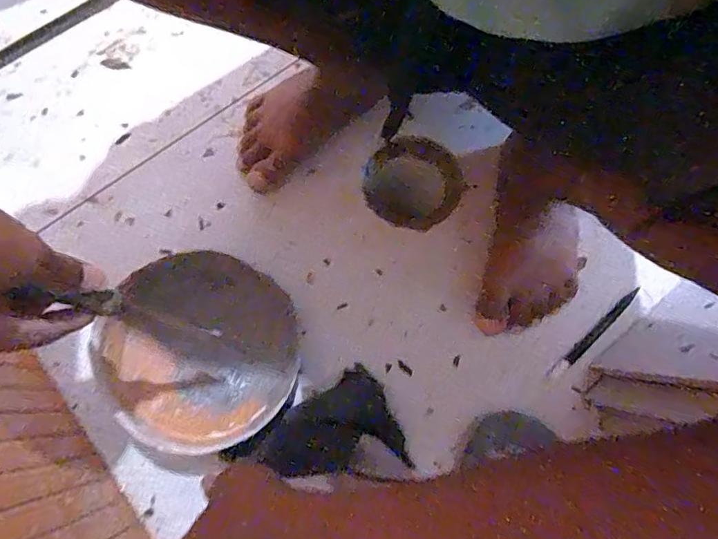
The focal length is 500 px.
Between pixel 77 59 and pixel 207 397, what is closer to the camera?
pixel 207 397

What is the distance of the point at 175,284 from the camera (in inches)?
21.22

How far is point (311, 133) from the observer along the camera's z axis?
58.9 cm

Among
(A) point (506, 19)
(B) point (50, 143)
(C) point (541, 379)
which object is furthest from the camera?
(B) point (50, 143)

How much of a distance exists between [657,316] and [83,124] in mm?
693

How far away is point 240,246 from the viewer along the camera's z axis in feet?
1.848

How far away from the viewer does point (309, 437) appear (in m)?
0.511

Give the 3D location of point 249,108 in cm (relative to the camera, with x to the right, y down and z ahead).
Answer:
(-13.2, -19.5, 60.3)

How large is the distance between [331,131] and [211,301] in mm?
240

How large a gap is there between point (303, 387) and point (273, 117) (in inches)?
12.04

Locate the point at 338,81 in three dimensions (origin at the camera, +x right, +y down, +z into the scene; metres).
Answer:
(-0.024, -0.220, 0.588)

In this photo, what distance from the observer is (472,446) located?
51.8 cm

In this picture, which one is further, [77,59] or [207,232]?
[77,59]

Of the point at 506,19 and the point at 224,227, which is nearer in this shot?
the point at 506,19

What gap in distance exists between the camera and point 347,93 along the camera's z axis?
1.938 feet

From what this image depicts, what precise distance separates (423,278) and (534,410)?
0.588 ft

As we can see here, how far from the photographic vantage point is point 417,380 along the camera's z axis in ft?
1.762

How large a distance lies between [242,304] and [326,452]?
0.178 meters

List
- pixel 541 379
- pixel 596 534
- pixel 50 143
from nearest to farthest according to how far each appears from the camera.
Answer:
1. pixel 596 534
2. pixel 541 379
3. pixel 50 143

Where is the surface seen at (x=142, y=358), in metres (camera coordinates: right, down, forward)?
(-0.220, 0.090, 0.507)

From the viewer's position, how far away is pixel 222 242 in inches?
22.21

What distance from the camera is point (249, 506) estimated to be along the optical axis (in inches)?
19.61

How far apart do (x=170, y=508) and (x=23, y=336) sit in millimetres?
273
